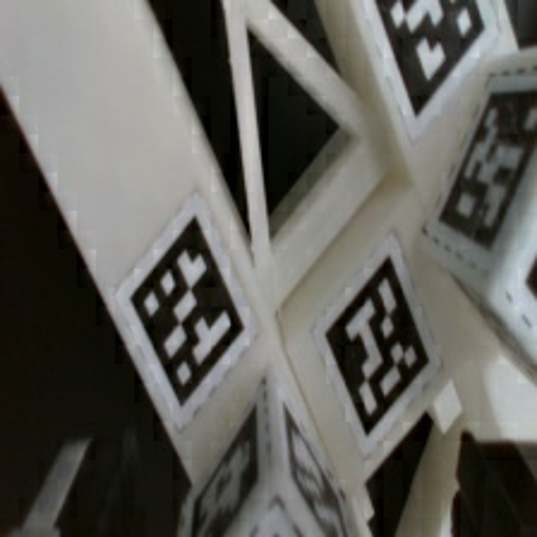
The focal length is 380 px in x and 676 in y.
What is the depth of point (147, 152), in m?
0.089
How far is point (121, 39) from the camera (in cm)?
8.5
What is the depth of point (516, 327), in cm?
6.9
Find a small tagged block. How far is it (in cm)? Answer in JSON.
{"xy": [375, 339], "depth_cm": 10.0}
